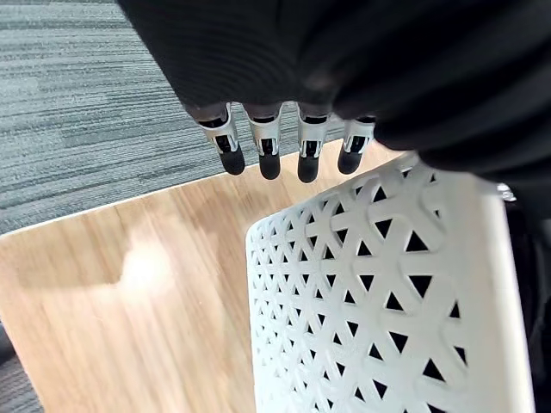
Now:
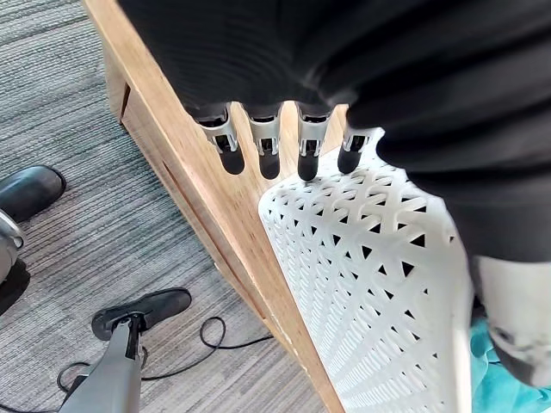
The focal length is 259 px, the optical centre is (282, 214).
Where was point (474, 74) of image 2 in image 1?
on the gripper
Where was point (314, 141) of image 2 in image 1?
on the gripper
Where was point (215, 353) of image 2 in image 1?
out of view
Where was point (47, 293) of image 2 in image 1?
out of view
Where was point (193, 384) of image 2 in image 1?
out of view
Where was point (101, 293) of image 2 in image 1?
out of view
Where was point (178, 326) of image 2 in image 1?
out of view
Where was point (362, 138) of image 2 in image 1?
on the gripper
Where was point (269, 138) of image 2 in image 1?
on the gripper
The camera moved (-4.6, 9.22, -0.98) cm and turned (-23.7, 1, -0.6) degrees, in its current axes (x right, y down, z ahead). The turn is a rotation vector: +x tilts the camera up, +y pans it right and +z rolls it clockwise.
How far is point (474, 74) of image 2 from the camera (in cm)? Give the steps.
Match in image 1: it moves with the camera, so can't triangulate
Depth ~ 4.2 cm
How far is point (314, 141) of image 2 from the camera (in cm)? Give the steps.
Match in image 1: it moves with the camera, so can't triangulate
Depth ~ 13.1 cm
